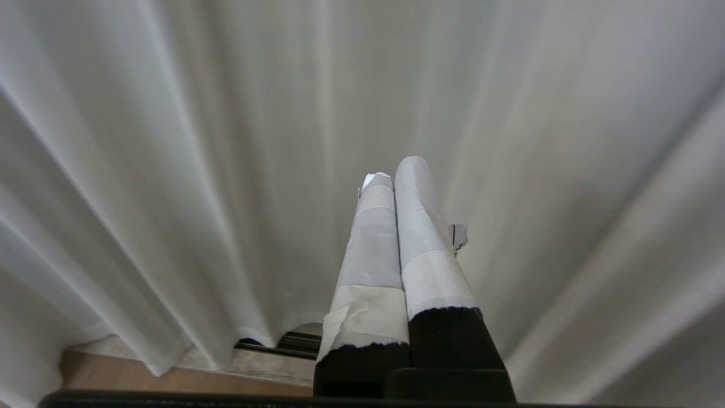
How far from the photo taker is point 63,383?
3.159 ft

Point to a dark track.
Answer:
(283,346)
